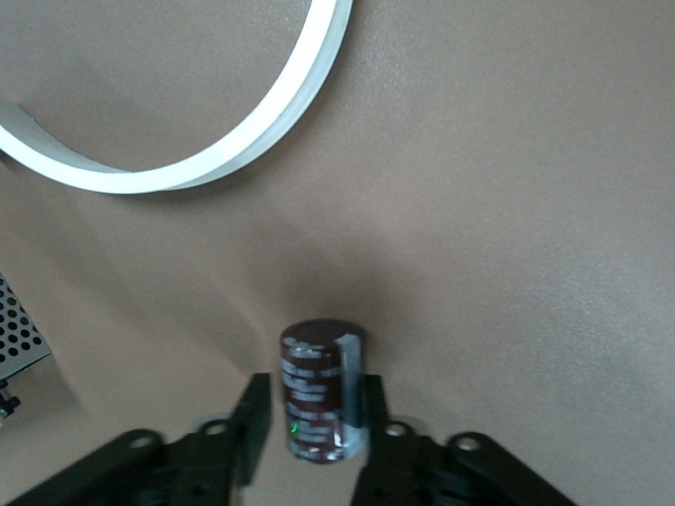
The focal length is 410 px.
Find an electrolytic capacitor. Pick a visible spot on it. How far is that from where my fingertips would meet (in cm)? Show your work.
Where the fingertips would meet: at (315, 412), depth ≈ 16.4 cm
Electrolytic capacitor: at (320, 391), depth ≈ 14.4 cm
Ahead = object depth - fingertip depth = 14.4 - 16.4 = -2.0 cm
Right of the fingertips ≈ 0.3 cm
Down from the fingertips ≈ -1.5 cm
Straight-line distance = √(ahead² + right² + down²) = √((-2.0)² + 0.3² + (-1.5)²) = 2.5 cm
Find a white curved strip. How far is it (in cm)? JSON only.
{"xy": [209, 160], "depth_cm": 13.6}
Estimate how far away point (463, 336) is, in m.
0.159
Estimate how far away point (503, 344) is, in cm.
15.8
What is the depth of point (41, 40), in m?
0.160
